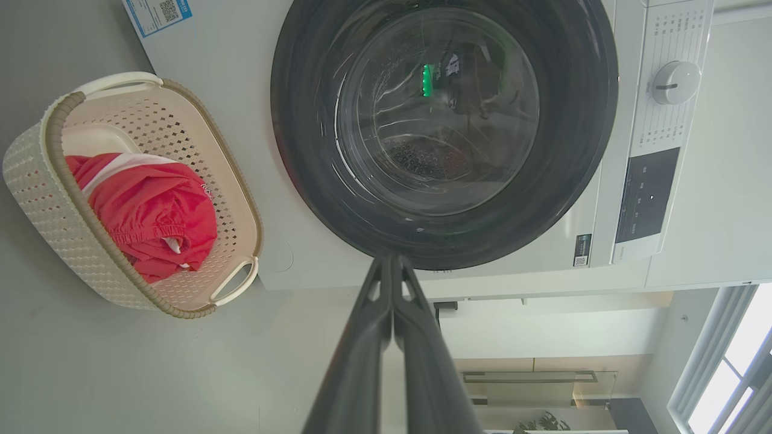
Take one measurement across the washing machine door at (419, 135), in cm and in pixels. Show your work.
Real size ≈ 45.9 cm
Endpoints: (275, 135), (610, 135)
Apparent size = 610 - 275 = 335 px
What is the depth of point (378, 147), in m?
0.51
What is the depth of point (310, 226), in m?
0.55
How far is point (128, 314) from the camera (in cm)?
40.2
